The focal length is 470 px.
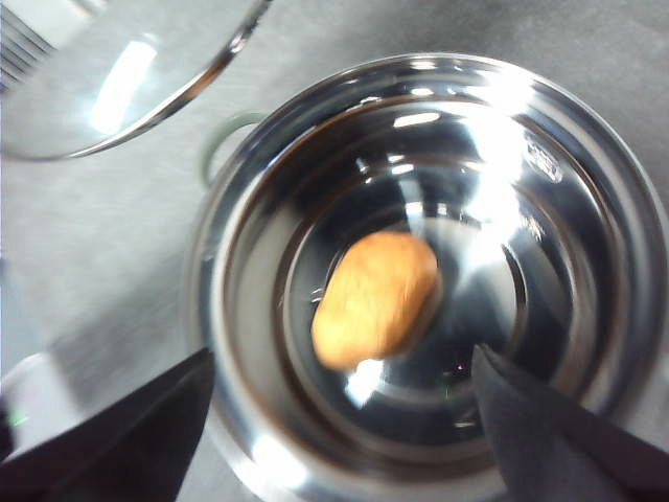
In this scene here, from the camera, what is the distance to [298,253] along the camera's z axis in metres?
0.338

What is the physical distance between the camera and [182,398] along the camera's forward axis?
0.336 ft

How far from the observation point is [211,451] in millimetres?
371

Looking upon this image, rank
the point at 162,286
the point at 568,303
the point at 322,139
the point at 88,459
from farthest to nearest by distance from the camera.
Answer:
the point at 162,286 > the point at 322,139 > the point at 568,303 > the point at 88,459

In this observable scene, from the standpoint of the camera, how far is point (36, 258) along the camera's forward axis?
477 millimetres

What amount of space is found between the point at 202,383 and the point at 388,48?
0.392 m

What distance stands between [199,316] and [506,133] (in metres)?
0.191

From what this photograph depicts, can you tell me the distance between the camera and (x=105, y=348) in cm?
42.4

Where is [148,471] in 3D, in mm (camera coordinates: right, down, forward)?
(-37, 42, 90)

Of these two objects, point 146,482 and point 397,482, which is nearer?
point 146,482

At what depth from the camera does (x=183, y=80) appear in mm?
492

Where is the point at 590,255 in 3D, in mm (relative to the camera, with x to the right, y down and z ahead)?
(121, 3, 234)

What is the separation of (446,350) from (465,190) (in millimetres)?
106

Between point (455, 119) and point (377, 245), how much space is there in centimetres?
8.2

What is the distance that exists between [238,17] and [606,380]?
18.66 inches

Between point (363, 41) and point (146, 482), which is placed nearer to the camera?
point (146, 482)

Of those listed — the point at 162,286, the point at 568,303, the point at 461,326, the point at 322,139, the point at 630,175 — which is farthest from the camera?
the point at 162,286

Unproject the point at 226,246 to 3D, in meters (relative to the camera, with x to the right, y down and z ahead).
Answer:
(-0.069, -0.002, 0.276)

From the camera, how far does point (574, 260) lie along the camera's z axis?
0.250m

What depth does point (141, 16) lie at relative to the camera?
0.539 metres

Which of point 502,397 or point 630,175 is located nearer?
point 502,397

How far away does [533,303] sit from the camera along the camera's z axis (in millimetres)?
295
